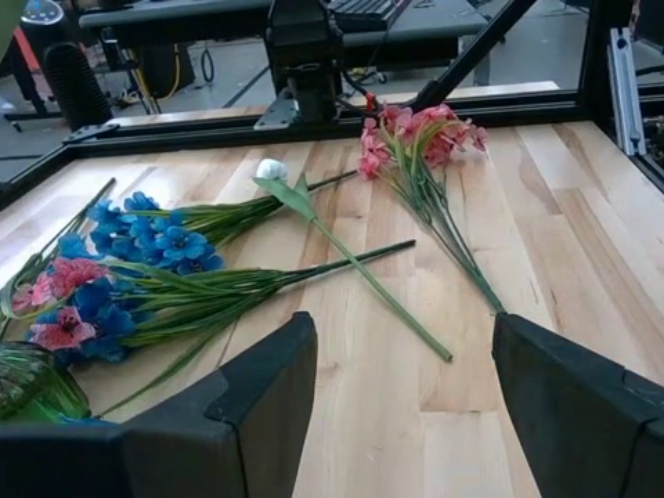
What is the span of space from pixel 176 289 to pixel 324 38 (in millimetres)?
360

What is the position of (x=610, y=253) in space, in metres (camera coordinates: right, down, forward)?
(0.217, 0.004, 0.332)

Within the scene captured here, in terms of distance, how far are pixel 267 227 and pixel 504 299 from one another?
231 mm

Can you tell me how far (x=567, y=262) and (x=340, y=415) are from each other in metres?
0.211

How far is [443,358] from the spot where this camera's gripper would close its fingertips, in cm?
18.3

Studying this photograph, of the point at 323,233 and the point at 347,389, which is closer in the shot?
the point at 347,389

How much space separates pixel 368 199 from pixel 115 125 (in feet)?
1.605

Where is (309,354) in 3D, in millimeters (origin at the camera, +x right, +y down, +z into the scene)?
(-5, 22, 96)

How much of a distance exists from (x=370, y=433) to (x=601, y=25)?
20.29 inches

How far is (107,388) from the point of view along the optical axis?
0.300 meters

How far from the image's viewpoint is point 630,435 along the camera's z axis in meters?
0.056

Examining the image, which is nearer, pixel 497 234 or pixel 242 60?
pixel 497 234

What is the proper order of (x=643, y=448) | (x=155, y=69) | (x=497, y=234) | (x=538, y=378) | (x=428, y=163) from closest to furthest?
1. (x=643, y=448)
2. (x=538, y=378)
3. (x=497, y=234)
4. (x=428, y=163)
5. (x=155, y=69)

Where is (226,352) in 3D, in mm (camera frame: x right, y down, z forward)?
(-72, 70, 311)

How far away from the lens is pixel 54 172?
64.2 cm

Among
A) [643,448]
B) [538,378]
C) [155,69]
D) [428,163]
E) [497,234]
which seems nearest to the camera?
[643,448]

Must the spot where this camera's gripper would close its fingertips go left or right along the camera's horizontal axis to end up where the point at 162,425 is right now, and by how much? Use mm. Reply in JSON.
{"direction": "left", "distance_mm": 40}

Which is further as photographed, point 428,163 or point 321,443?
point 428,163

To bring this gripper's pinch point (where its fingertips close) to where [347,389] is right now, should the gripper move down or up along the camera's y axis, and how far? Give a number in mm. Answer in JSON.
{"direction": "down", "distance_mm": 65}

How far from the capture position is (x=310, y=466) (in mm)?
233

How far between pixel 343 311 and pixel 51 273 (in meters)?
0.204

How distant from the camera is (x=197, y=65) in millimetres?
3910

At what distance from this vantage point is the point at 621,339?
26.5cm

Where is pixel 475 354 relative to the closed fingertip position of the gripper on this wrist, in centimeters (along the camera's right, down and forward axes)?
(7.1, 4.6, 16.6)

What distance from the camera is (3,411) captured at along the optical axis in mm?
240

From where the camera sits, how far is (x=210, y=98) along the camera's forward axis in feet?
11.437

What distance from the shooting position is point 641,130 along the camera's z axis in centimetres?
45.8
